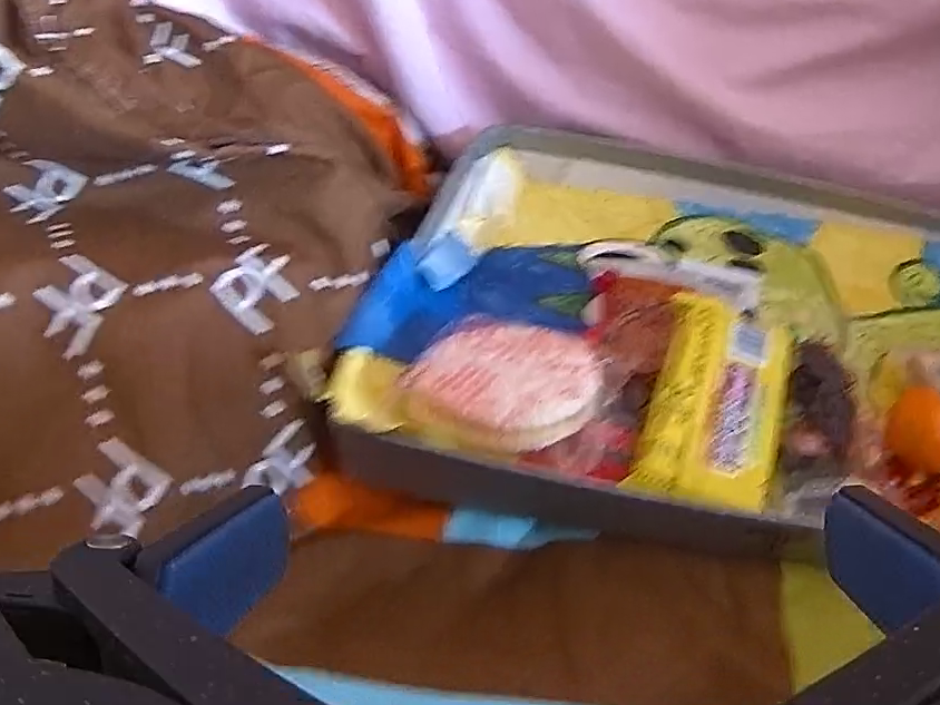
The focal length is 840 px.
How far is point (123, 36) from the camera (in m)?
0.344
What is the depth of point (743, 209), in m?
0.488
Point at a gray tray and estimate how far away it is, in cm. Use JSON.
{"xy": [394, 462], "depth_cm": 30.1}
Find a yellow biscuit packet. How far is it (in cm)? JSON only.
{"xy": [711, 432], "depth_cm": 31.0}
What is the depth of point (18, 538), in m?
0.212
